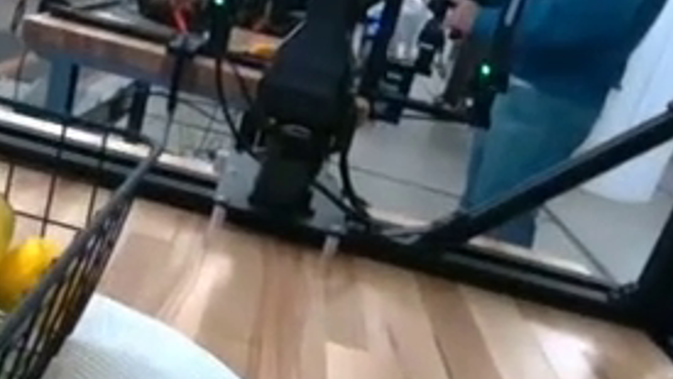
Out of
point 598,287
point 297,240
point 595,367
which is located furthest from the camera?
point 598,287

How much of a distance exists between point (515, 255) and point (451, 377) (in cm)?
31.1

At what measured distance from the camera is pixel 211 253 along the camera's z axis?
25.94 inches

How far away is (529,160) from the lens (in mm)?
2175

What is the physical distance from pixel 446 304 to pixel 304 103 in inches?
8.66

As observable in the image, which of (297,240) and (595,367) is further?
(297,240)

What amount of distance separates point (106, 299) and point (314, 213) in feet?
0.944

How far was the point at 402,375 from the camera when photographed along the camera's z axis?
54.4 centimetres

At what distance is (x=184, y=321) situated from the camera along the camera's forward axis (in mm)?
522

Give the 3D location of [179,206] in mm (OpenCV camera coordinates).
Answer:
(-150, 16, 748)

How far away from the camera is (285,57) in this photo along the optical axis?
74.2 cm

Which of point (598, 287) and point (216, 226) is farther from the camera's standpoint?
point (598, 287)

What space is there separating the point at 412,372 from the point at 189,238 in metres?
0.234

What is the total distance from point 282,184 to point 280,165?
0.019 m

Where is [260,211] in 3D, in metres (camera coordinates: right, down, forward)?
(-0.072, 0.021, 0.743)

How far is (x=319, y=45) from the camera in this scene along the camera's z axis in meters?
0.738

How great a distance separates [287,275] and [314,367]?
0.510 ft

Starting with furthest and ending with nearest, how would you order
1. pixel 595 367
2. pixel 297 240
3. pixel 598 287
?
pixel 598 287
pixel 297 240
pixel 595 367

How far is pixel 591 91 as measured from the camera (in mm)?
2148

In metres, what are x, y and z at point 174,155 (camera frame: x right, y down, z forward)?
(-0.182, -0.038, 0.884)

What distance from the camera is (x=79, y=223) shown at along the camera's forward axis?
629mm

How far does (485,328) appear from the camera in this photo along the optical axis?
67.3 cm
